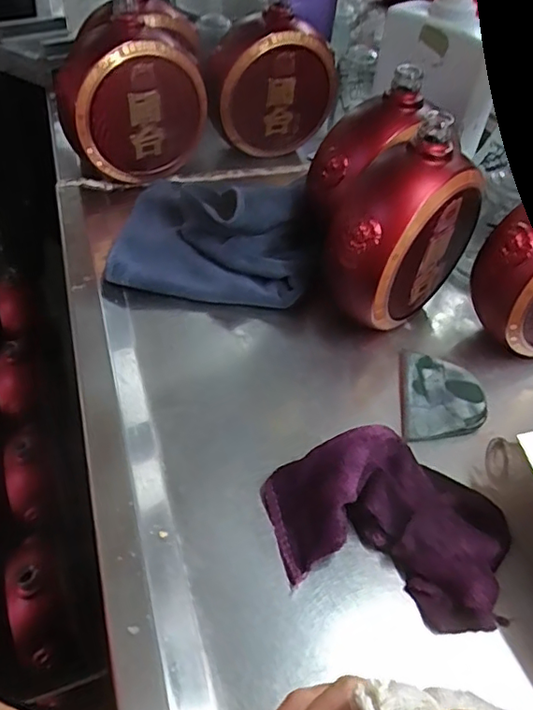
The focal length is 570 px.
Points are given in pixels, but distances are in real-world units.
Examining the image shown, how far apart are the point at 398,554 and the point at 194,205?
34.0 centimetres

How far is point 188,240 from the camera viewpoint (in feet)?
1.654

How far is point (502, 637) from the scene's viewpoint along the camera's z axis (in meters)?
0.303

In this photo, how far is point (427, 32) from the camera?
48.7 centimetres

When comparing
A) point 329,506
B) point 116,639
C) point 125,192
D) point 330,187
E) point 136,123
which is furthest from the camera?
point 125,192

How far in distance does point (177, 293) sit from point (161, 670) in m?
0.281

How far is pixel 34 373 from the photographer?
2.420 ft

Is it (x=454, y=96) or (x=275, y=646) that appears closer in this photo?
(x=275, y=646)

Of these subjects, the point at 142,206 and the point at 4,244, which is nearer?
the point at 142,206

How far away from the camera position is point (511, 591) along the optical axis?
12.82 inches

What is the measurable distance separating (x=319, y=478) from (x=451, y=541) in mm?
77

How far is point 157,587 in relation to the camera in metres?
0.301

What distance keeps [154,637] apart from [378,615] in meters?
0.119

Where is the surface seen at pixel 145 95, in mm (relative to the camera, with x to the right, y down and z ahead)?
(-112, -240, 524)

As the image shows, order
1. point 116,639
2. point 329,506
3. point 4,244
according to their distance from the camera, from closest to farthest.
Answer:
1. point 116,639
2. point 329,506
3. point 4,244

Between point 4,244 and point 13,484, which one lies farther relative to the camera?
point 4,244

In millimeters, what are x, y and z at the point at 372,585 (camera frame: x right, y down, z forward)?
(60, 130, 319)

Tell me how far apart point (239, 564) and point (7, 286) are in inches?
27.27

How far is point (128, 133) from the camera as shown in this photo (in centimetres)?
53.3

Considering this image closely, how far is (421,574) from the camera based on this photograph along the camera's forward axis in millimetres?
314

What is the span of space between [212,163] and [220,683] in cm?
54.5

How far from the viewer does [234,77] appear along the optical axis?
0.564m

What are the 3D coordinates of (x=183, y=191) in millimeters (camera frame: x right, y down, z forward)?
(-75, -150, 517)
